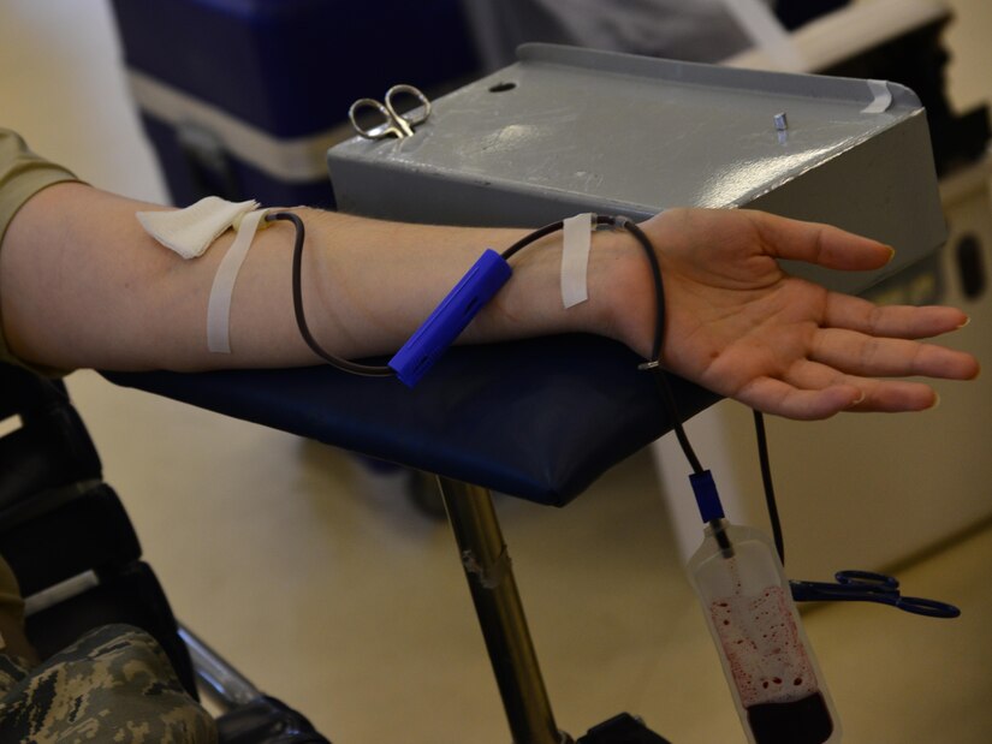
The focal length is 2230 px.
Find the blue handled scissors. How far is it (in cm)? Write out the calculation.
Pixel: (869, 593)
Edge pixels: (789, 582), (960, 611)
Size in the image = √((960 - 789)² + (611 - 582)²) = 173 px
Physical size ≈ 9.6 cm
Distance from the camera = focal length × physical size / size in the image = 2230 × 9.6 / 173 = 123.7 cm
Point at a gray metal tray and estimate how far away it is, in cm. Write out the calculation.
Pixel: (654, 150)
Edge pixels: (337, 146), (928, 160)
Size in the image = √((928 - 337)² + (160 - 146)²) = 591 px
Physical size ≈ 35.2 cm
Distance from the camera = focal length × physical size / size in the image = 2230 × 35.2 / 591 = 132.8 cm
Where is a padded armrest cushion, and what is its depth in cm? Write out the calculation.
Pixel: (464, 412)
Edge pixels: (104, 374), (710, 403)
Size in the image = √((710 - 104)² + (403 - 374)²) = 607 px
Physical size ≈ 32.7 cm
Distance from the camera = focal length × physical size / size in the image = 2230 × 32.7 / 607 = 120.1 cm
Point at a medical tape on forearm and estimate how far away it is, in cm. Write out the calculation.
Pixel: (229, 284)
Edge pixels: (211, 350), (249, 212)
Size in the image = √((249 - 211)² + (350 - 212)²) = 143 px
Physical size ≈ 8.6 cm
Distance from the camera = focal length × physical size / size in the image = 2230 × 8.6 / 143 = 134.1 cm
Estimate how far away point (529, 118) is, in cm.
141.5
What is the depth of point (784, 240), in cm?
120.2
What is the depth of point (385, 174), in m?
1.41
